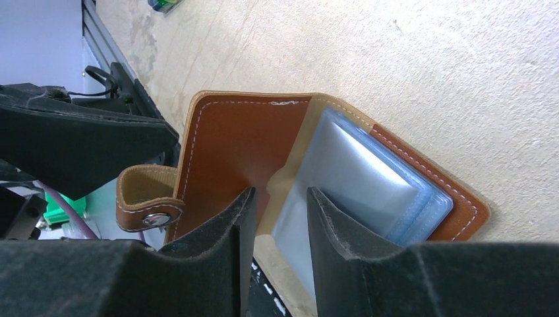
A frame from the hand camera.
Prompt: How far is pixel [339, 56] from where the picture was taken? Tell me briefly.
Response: It's roughly 14.2 centimetres from the lens.

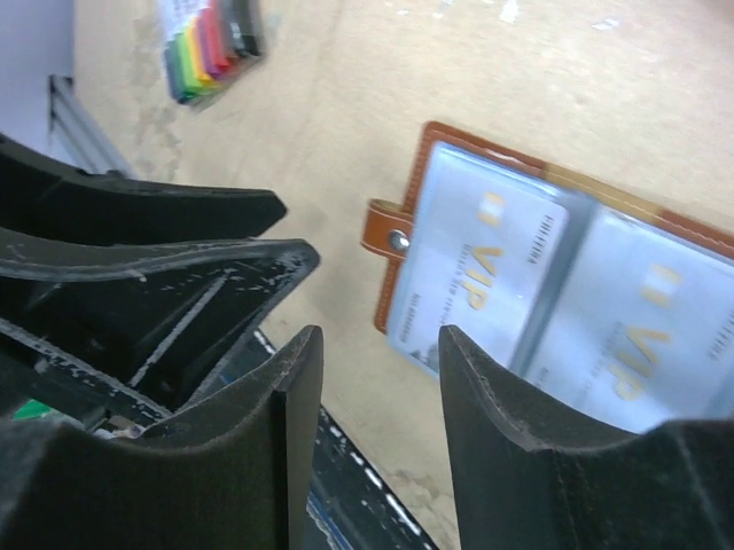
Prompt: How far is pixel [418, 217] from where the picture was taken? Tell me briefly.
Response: It's roughly 20.8 centimetres from the lens.

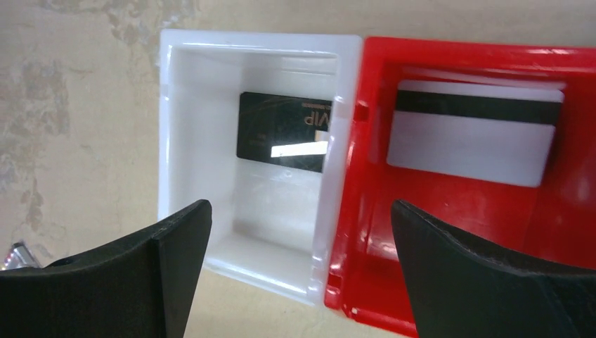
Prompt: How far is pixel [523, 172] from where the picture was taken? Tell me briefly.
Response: It's roughly 19.2 centimetres from the lens.

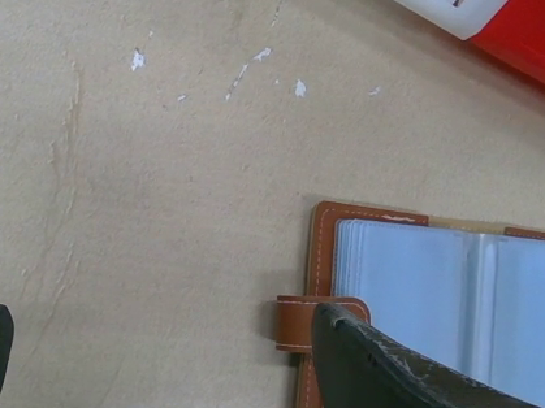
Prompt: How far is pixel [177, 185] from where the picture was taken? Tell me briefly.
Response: It's roughly 22.2 centimetres from the lens.

